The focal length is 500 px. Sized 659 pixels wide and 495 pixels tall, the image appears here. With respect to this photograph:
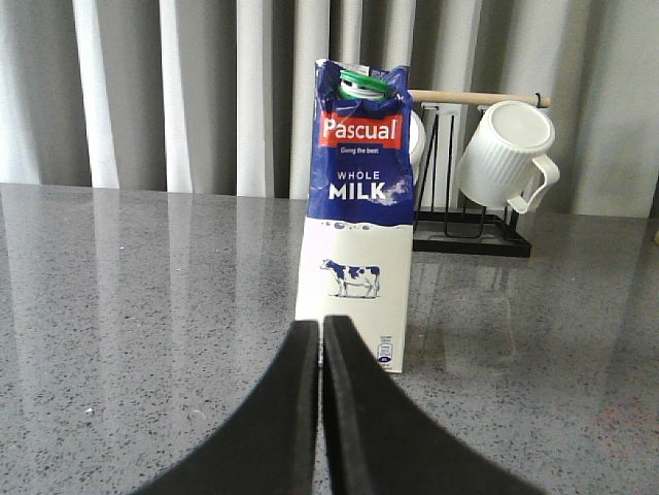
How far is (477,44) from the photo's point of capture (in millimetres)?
734

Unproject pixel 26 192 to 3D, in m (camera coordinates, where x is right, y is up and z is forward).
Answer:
(-0.434, 0.046, 0.729)

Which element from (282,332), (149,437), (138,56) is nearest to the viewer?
(149,437)

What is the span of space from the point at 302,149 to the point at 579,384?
51.0cm

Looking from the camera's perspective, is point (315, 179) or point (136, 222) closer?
point (315, 179)

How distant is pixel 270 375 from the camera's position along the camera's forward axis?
0.286ft

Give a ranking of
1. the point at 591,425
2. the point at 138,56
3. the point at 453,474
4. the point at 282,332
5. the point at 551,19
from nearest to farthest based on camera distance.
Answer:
the point at 453,474 → the point at 591,425 → the point at 282,332 → the point at 551,19 → the point at 138,56

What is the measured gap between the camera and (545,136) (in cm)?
52.4

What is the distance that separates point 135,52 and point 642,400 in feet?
2.38

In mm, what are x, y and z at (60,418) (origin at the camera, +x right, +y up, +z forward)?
(-151, -109, 286)

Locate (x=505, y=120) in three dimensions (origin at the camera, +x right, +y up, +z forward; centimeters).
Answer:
(18.5, 11.0, 53.5)

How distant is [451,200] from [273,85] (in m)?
0.31

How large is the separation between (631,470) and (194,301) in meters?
0.33

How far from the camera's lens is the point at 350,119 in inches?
11.54

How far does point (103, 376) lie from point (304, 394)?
0.29 meters

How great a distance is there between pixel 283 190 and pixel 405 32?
0.953 ft

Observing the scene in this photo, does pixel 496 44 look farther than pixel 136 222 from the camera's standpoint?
Yes

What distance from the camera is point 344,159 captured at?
0.29 meters

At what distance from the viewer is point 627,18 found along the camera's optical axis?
2.327 ft

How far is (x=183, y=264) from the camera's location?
1.656ft

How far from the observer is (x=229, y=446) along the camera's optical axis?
0.221ft

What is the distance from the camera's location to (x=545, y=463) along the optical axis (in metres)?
0.27
